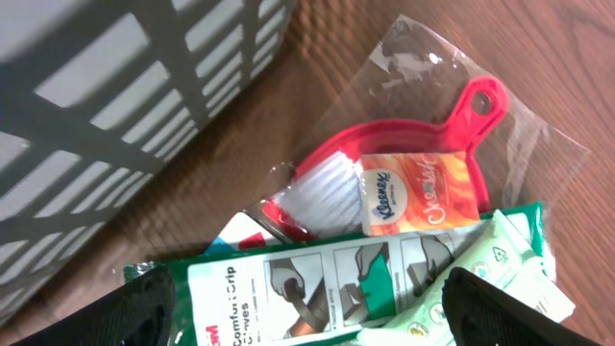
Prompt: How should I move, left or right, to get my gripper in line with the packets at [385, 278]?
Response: Right

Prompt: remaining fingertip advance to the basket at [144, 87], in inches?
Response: Around 1.1 inches

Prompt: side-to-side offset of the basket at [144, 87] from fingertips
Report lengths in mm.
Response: 51 millimeters to the left

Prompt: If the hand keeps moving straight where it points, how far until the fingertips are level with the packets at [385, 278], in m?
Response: Around 0.096 meters

